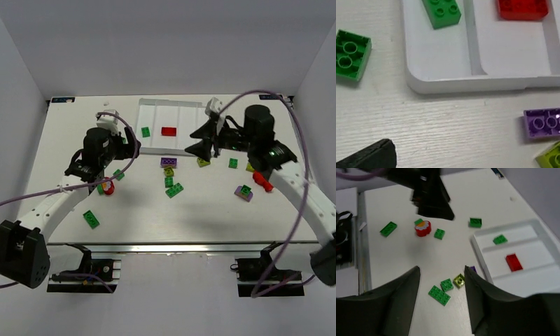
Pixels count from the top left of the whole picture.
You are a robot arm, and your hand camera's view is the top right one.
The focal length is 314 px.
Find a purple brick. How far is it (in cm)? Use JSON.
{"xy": [551, 122], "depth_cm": 35.9}
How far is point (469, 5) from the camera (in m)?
0.367
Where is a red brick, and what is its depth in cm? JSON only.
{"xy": [522, 4], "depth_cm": 37.8}
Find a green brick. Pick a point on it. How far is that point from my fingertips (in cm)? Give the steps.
Where the fingertips would meet: pixel (479, 147), depth ≈ 14.9 cm
Green brick: pixel (440, 6), depth ≈ 35.1 cm
Forward = object depth - fingertip depth = 35.1 - 14.9 = 20.2 cm
Right of the fingertips ≈ -5.0 cm
Down from the fingertips ≈ -13.5 cm
Straight-line distance = √(forward² + right² + down²) = √(20.2² + (-5.0)² + (-13.5)²) = 24.8 cm
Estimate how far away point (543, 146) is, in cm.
36.5
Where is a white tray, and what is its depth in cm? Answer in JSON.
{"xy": [504, 45], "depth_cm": 38.1}
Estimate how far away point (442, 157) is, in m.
0.329
